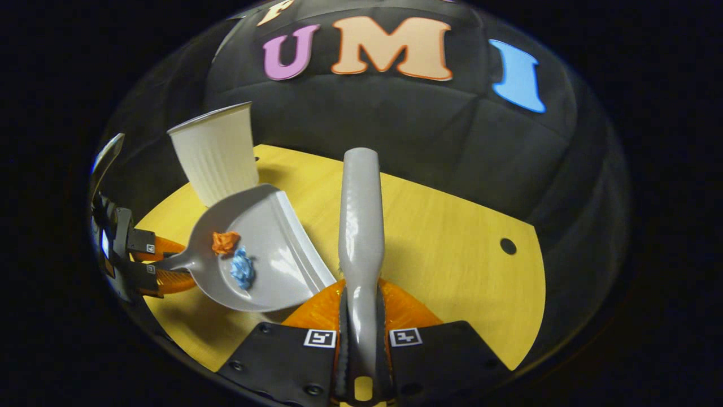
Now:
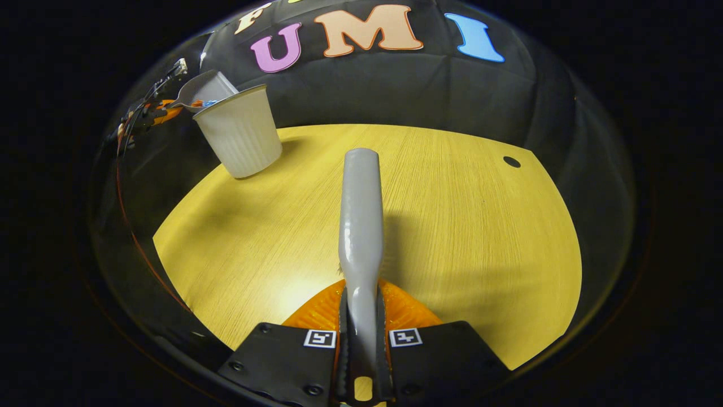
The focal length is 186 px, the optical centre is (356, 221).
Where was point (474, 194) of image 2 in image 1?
[451, 292]
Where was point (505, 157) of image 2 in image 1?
[501, 237]
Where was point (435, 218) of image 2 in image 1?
hidden
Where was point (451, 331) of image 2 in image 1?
on the gripper
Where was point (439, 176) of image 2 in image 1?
[422, 264]
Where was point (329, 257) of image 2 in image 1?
hidden
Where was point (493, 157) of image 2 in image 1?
[491, 235]
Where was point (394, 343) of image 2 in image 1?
on the gripper
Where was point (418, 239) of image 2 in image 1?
hidden
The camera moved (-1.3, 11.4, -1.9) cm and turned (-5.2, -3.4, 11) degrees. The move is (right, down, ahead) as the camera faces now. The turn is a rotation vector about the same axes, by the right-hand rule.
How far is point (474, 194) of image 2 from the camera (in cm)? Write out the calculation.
Same point in image 1: (451, 292)
Lens distortion: too large to triangulate
Depth by eye ≈ 24.6 cm
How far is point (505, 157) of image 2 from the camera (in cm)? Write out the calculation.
Same point in image 1: (501, 237)
Lens distortion: too large to triangulate
Depth by eye ≈ 31.7 cm
